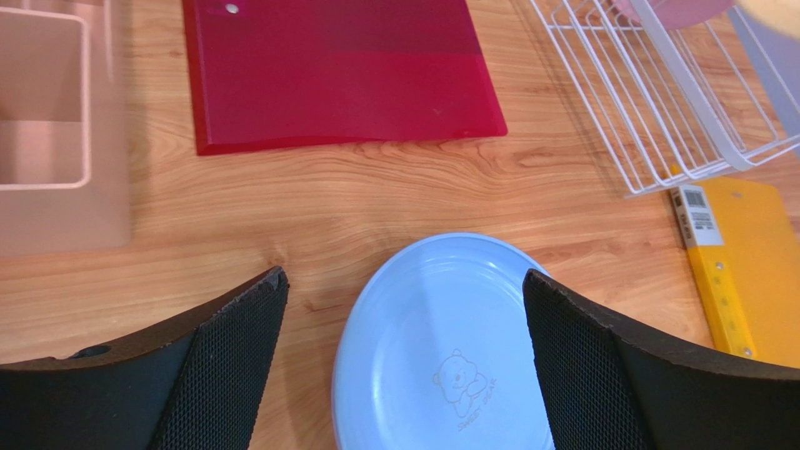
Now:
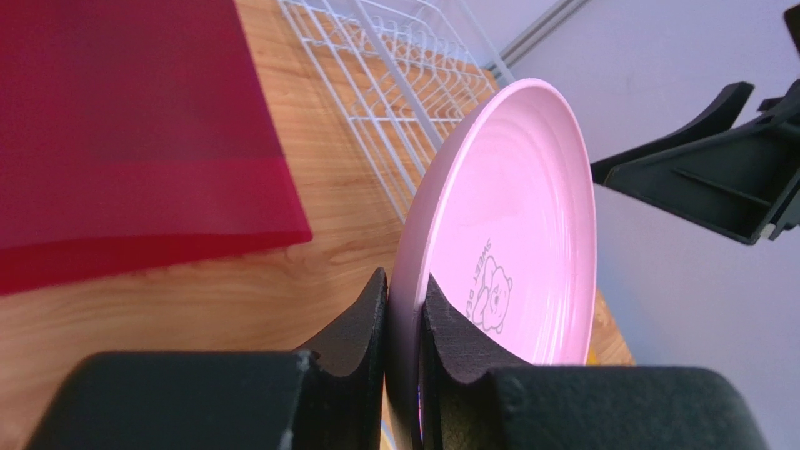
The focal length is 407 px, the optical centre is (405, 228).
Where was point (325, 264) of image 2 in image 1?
[514, 165]
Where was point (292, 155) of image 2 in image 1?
[486, 59]
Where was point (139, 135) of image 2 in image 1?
[361, 29]
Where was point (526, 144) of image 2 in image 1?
out of view
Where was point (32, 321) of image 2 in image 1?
[289, 174]
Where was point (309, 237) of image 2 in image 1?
[504, 132]
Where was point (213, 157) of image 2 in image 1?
[419, 50]
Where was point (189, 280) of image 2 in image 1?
[397, 161]
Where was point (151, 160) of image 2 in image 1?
[370, 51]
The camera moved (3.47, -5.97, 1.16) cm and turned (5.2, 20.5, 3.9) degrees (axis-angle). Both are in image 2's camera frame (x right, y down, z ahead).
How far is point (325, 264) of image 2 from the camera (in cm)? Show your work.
Same point in image 1: (514, 165)
Lens distortion: small
Without the rotation = (514, 165) rotated by (-5.2, -20.5, -3.9) degrees = (362, 202)
Parallax in y = 202 - 264 = -62 px
Pixels from centre = 202 - 228 = -26 px
Depth = (focal length * move down - pixels from centre * move ahead) / parallax = (407 * (-5.97) - (-26) * 1.16) / (-62) = (-2429.79 - (-30.16)) / (-62) = -2399.63 / (-62) = 38.7 cm
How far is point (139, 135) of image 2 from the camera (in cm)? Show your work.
Same point in image 1: (361, 29)
Lens distortion: small
Without the rotation = (361, 29) rotated by (-5.2, -20.5, -3.9) degrees = (192, 62)
Parallax in y = 62 - 135 = -73 px
Pixels from centre = 62 - 228 = -166 px
Depth = (focal length * move down - pixels from centre * move ahead) / parallax = (407 * (-5.97) - (-166) * 1.16) / (-73) = (-2429.79 - (-192.56)) / (-73) = -2237.23 / (-73) = 30.6 cm
